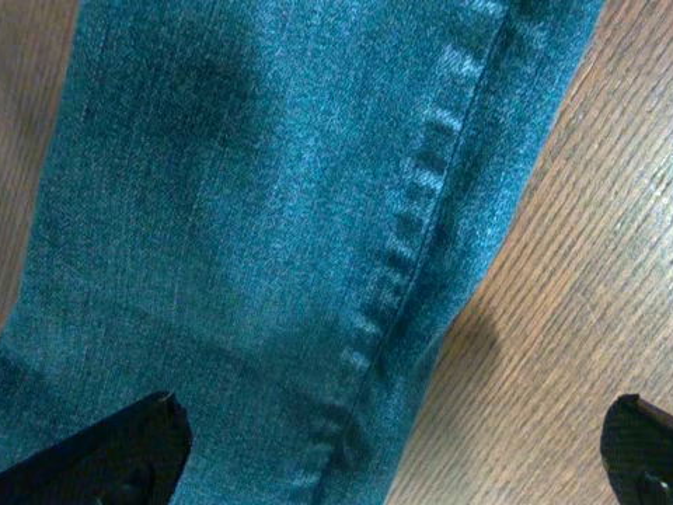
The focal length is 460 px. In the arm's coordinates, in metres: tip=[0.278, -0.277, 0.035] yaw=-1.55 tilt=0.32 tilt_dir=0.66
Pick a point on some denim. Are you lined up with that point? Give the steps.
Denim: pixel (300, 138)
Going straight down, the gripper lands at: (418, 352)
Error right in the picture: about -0.034 m
Error up in the picture: about 0.060 m
Picture right, in the arm's axes = (cos(yaw), sin(yaw)) = (cos(-1.55), sin(-1.55)) = (0.021, -1.000)
Picture up, in the arm's axes = (-sin(yaw), cos(yaw)) = (1.000, 0.021)
Move = error right * picture right + error up * picture up = -0.034 * (0.021, -1.000) + 0.060 * (1.000, 0.021) = (0.059, 0.035) m
New position = tip + move = (0.278, -0.277) + (0.059, 0.035) = (0.337, -0.242) m
Distance to move = sqrt(0.059^2 + 0.035^2) = 0.069 m
Lined up (within 0.02 m)? 0.069 >= 0.02, so no
